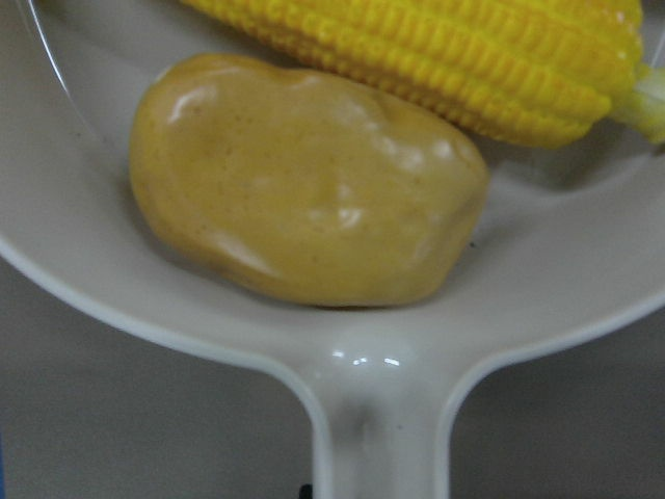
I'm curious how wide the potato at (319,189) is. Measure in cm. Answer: Just about 5.6 cm.
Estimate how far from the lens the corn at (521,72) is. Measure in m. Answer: Estimated at 0.112 m.
